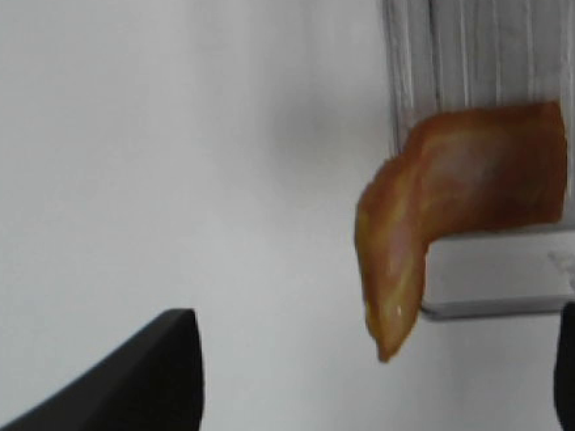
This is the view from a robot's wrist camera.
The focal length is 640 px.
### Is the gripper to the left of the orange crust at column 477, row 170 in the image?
yes

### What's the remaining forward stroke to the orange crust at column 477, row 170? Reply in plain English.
The along-axis distance from the fingertips to the orange crust at column 477, row 170 works out to 11 cm.

